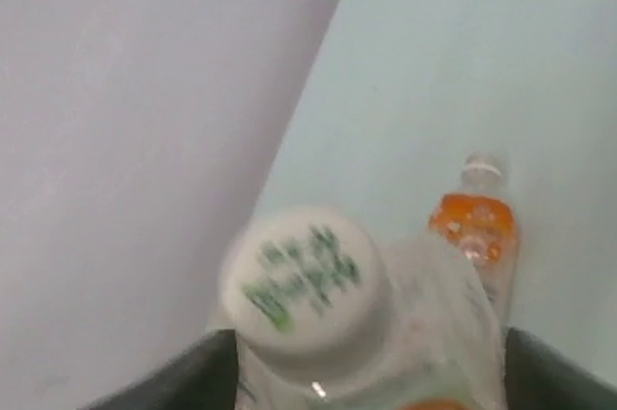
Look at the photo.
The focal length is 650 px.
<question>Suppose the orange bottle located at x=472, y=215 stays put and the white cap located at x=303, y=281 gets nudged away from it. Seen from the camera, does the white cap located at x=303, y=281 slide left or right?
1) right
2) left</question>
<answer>2</answer>
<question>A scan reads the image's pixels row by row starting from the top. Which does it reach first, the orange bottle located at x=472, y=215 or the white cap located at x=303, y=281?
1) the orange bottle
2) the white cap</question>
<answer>1</answer>
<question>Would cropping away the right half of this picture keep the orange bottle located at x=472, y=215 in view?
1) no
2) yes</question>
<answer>1</answer>
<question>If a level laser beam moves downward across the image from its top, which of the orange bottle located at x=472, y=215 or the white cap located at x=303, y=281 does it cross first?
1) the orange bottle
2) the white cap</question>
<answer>1</answer>
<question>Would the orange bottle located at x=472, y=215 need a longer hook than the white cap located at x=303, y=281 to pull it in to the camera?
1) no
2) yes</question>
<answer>2</answer>
